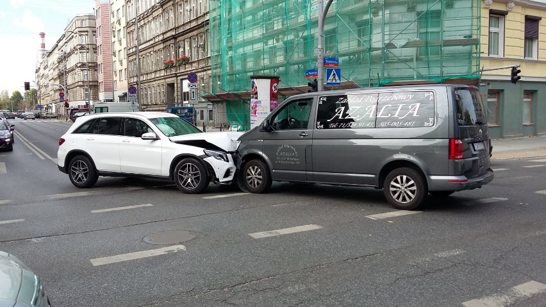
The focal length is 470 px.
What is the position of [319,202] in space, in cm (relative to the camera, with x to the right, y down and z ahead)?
(85, 89, 868)

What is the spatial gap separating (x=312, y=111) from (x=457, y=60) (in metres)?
15.2

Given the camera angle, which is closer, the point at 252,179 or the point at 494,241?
the point at 494,241

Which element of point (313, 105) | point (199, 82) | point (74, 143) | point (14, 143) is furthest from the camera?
point (199, 82)

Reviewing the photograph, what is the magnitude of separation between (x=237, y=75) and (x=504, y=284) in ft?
95.6

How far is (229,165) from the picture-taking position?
9.66 m

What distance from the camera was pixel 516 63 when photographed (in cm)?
2494

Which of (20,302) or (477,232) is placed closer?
(20,302)

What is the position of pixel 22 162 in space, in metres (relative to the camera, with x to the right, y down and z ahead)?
(-8.94, 0.32, 16.91)

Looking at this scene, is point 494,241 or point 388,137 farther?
point 388,137

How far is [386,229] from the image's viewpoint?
655cm

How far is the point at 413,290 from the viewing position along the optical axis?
4.32m

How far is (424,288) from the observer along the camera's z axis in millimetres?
4367

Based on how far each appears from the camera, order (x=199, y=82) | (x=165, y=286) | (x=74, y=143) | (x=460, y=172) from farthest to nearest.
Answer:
(x=199, y=82)
(x=74, y=143)
(x=460, y=172)
(x=165, y=286)

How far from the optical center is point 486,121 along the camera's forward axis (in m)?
8.32

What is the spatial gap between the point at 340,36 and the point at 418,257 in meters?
20.4

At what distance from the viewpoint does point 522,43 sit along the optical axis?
83.3ft

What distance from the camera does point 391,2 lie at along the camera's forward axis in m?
22.0

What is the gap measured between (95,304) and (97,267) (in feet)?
3.41

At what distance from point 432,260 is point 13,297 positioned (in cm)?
409

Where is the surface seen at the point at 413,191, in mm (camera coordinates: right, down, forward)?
(2260, 610, 7660)

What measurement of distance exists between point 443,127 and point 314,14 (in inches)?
770

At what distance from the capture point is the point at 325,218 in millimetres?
7250
